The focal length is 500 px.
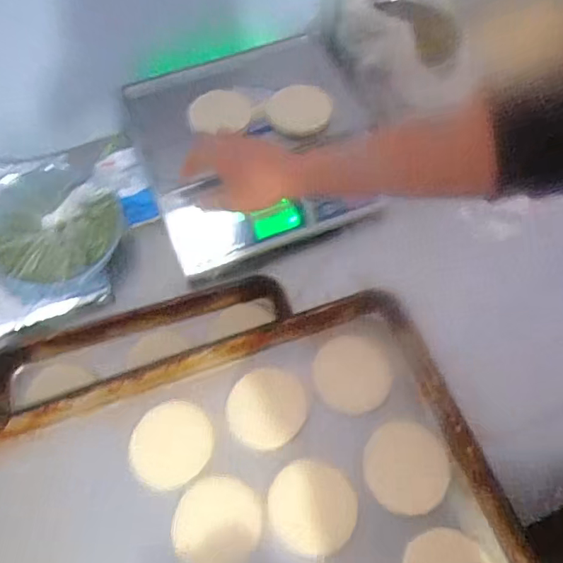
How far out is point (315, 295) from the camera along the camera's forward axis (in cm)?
77.9

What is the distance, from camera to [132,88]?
30.26 inches

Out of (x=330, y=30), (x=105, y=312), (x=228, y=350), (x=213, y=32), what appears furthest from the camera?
(x=213, y=32)

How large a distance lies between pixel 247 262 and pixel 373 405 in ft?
0.91

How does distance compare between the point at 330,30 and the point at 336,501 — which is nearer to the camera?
the point at 336,501

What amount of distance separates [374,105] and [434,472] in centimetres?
52.6

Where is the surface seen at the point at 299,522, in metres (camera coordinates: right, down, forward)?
(0.019, 0.260, 0.543)

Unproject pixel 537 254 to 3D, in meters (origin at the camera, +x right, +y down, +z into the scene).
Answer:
(0.393, -0.041, 0.773)

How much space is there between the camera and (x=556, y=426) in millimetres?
746

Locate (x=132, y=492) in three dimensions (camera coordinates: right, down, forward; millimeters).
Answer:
(-162, 229, 546)

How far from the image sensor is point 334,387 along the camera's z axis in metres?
0.60

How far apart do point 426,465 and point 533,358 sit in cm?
32.4

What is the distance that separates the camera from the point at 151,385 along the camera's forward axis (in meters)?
0.60

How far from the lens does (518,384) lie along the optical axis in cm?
77.6

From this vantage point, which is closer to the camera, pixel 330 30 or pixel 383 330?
pixel 383 330

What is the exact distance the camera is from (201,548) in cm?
53.1

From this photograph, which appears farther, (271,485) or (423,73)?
(423,73)

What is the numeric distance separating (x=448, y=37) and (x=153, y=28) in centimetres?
63.2

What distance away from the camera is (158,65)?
114.3cm

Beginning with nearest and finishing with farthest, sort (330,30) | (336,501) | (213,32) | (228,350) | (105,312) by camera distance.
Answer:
1. (336,501)
2. (228,350)
3. (105,312)
4. (330,30)
5. (213,32)

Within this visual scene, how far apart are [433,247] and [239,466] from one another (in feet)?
1.45

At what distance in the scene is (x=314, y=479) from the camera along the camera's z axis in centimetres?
56.6

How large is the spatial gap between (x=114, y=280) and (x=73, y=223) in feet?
0.32
